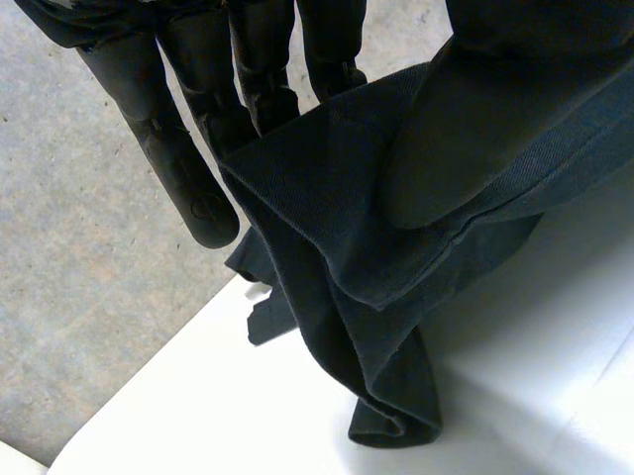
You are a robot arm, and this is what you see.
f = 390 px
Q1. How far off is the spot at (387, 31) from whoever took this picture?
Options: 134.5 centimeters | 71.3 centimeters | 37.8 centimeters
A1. 71.3 centimeters

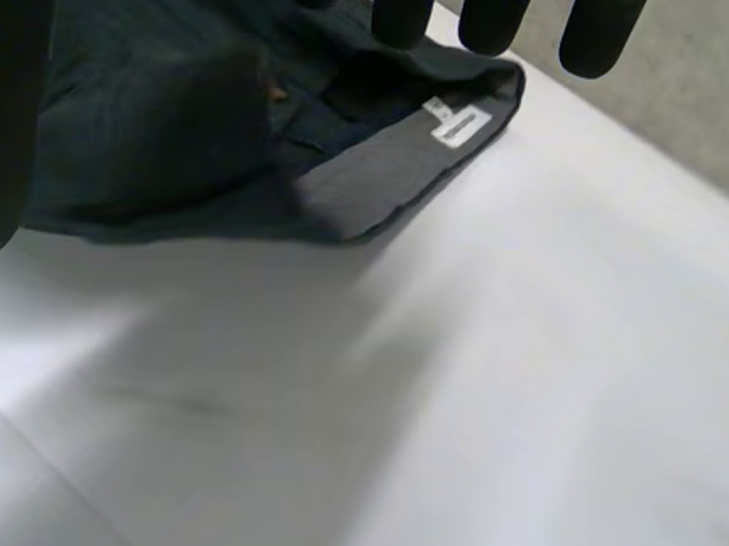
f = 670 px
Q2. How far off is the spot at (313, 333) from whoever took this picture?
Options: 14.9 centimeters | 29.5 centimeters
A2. 29.5 centimeters

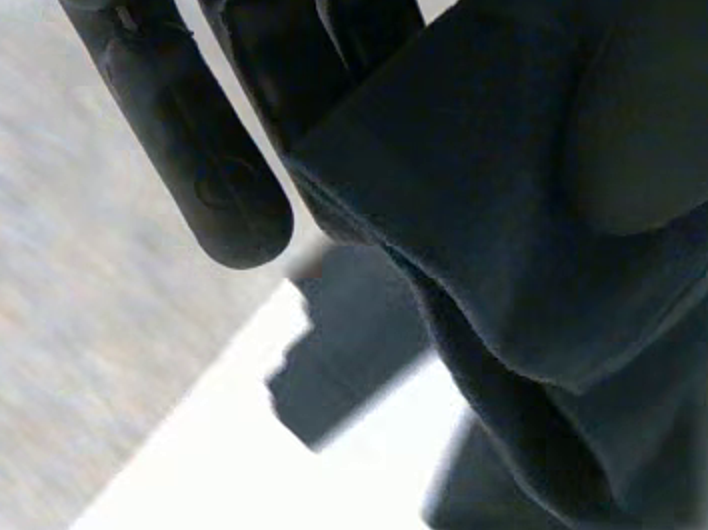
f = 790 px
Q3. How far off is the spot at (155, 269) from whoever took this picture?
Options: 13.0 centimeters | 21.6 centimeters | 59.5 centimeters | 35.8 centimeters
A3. 59.5 centimeters

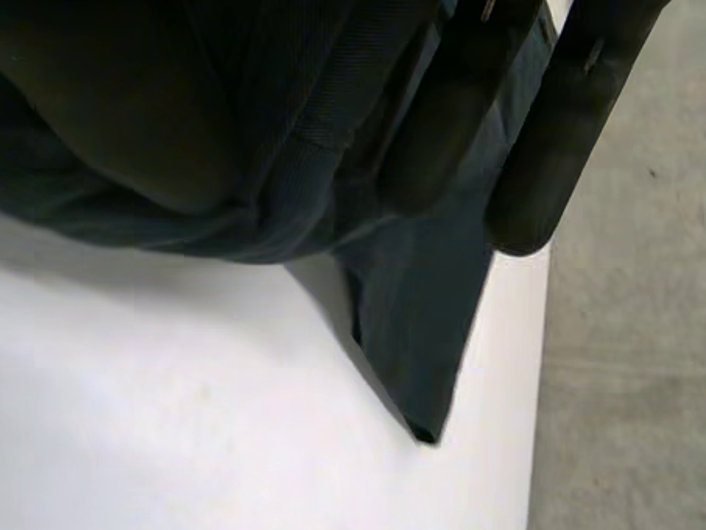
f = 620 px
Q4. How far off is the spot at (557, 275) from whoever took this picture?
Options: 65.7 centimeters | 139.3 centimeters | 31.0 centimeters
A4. 65.7 centimeters

